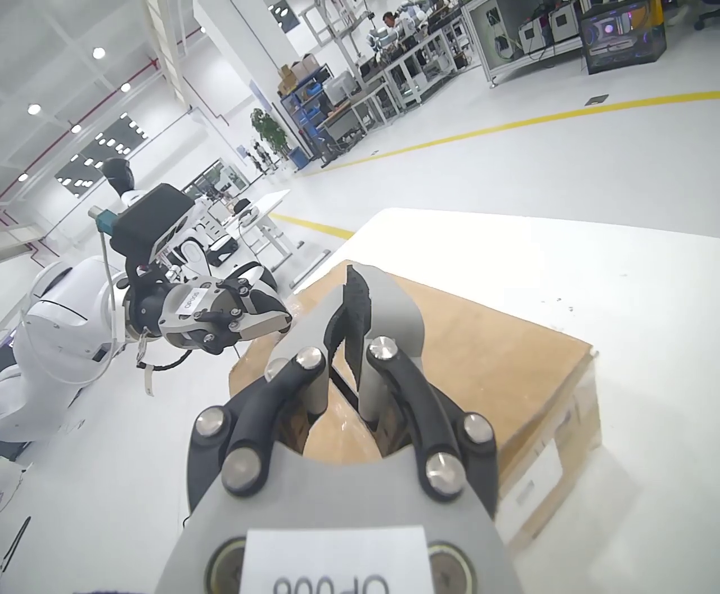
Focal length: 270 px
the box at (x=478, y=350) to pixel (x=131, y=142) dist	833 centimeters
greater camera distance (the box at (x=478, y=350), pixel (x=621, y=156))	pixel (x=621, y=156)
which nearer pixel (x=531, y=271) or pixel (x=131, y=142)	pixel (x=531, y=271)
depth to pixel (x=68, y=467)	258 centimeters
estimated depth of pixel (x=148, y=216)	21 centimeters
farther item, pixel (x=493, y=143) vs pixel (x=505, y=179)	pixel (x=493, y=143)
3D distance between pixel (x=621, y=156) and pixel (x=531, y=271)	147 centimeters
